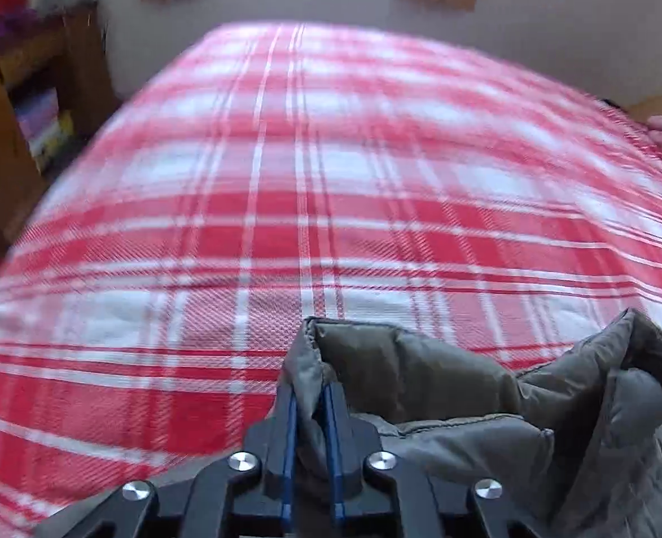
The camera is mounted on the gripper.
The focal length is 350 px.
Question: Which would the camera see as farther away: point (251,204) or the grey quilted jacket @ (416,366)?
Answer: point (251,204)

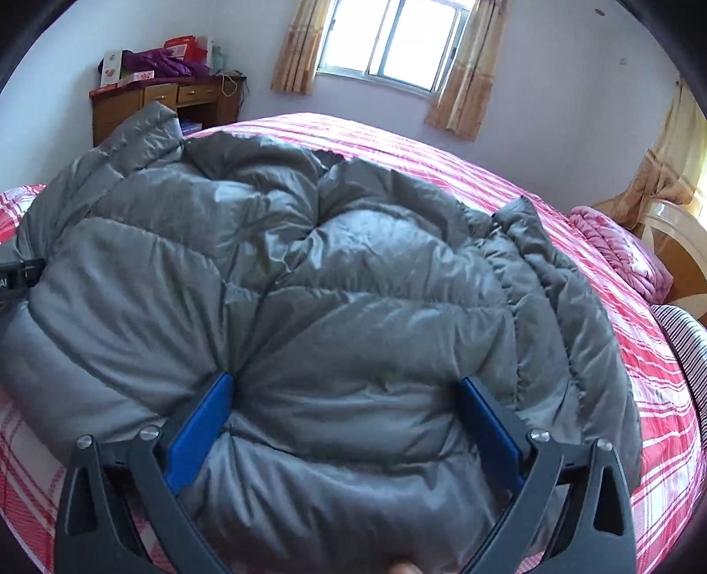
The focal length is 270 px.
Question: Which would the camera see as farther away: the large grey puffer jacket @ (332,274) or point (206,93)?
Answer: point (206,93)

